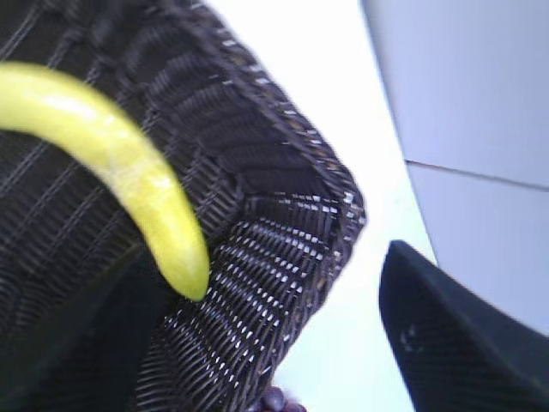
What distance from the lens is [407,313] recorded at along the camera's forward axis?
0.103 metres

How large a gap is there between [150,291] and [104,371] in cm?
2.9

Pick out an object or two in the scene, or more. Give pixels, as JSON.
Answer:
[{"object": "banana", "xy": [129, 166]}]

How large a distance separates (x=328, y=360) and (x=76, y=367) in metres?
0.353

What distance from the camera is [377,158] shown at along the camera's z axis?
389 mm

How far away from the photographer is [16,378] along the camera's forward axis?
6.2 centimetres

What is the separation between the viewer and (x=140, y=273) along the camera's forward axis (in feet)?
0.340

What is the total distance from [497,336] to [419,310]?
0.022m

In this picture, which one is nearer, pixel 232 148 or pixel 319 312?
pixel 232 148

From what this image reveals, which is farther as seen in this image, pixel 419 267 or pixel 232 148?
pixel 232 148

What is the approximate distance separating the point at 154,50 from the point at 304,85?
0.429 feet

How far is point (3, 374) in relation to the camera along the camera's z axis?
6.3 cm

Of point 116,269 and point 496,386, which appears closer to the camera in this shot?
point 496,386

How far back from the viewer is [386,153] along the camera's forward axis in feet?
1.298

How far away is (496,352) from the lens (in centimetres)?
7.0

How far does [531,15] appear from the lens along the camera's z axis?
310 mm

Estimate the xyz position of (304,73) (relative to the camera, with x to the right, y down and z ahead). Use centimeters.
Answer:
(2.4, -9.6, 34.8)

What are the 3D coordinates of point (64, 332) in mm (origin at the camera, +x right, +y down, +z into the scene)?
(-38, 25, 76)
